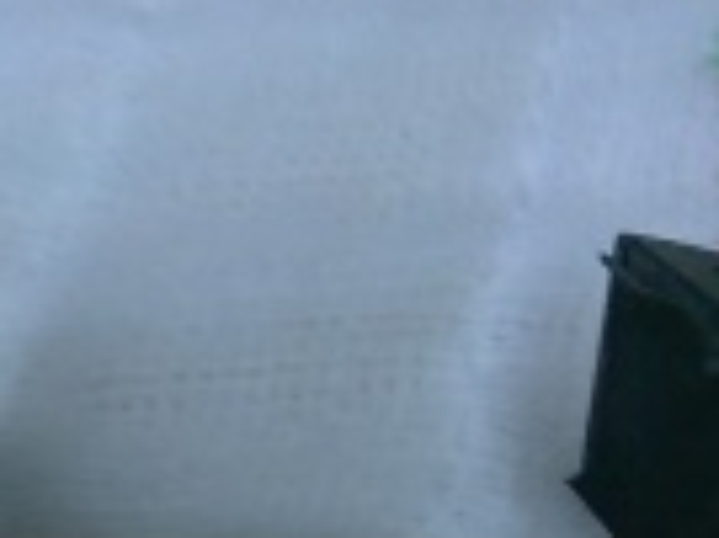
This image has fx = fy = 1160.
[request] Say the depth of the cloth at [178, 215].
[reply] 5.0 inches
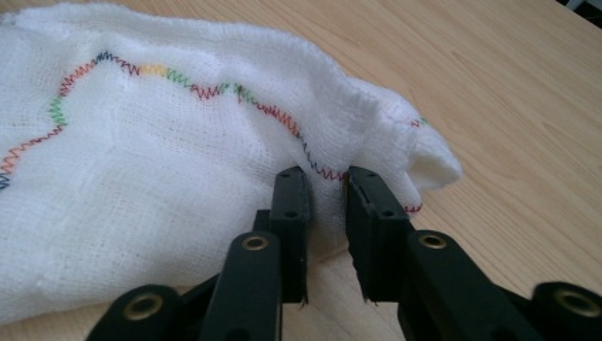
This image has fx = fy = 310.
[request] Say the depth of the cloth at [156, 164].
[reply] 3.5 inches
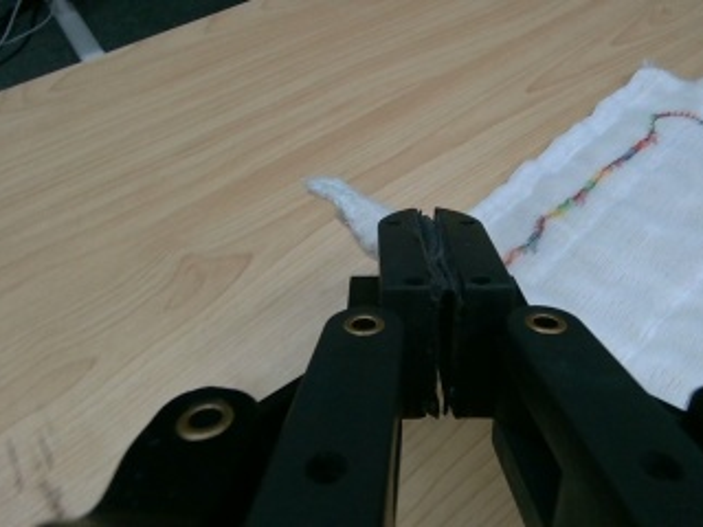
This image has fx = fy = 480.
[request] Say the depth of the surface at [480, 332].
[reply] 3.3 inches
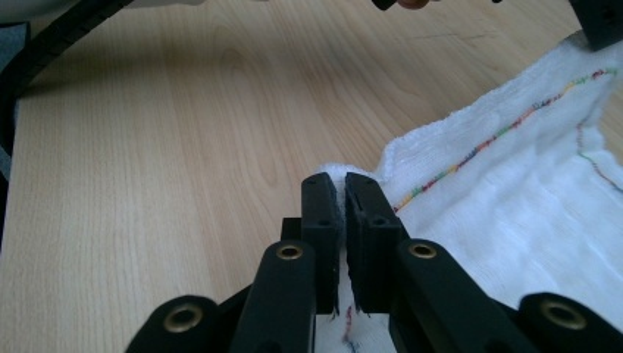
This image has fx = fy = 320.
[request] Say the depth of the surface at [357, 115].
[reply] 8.8 inches
